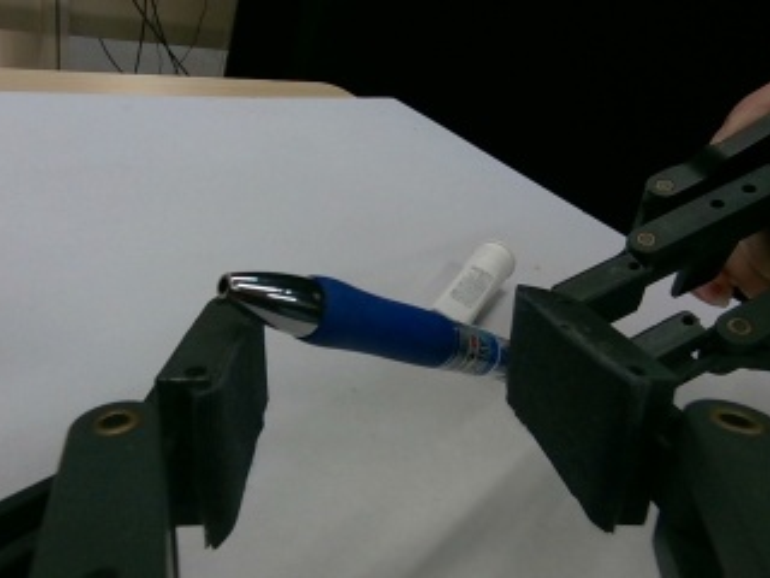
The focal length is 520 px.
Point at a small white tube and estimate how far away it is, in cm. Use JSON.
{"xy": [475, 280], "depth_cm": 27.3}
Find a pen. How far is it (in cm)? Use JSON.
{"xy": [383, 328], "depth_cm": 10.2}
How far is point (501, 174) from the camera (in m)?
0.50
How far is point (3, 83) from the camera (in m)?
0.38
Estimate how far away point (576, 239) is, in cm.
42.9
